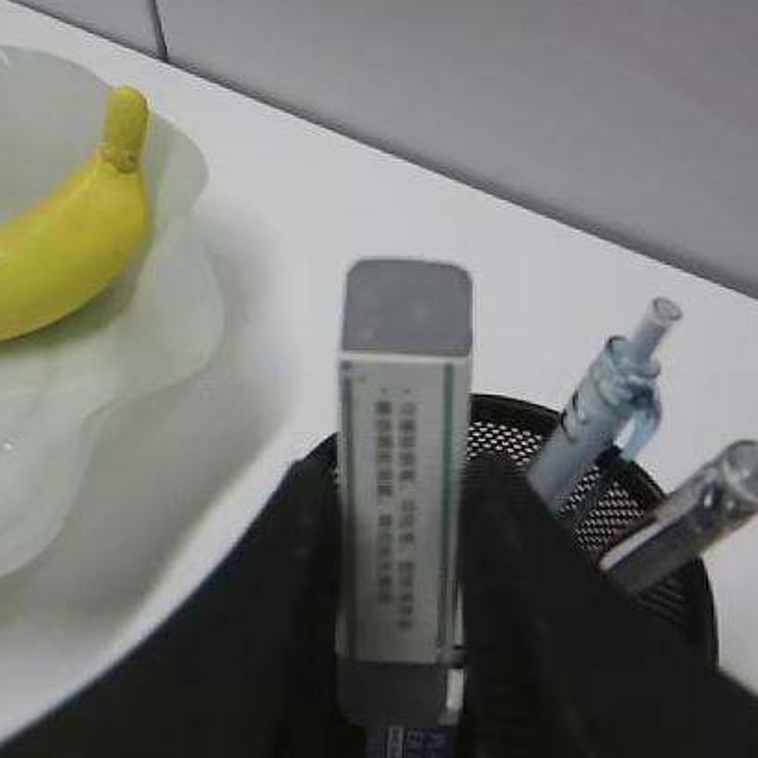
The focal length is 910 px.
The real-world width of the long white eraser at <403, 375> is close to 0.6 in.
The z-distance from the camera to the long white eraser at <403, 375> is 4.2 in.
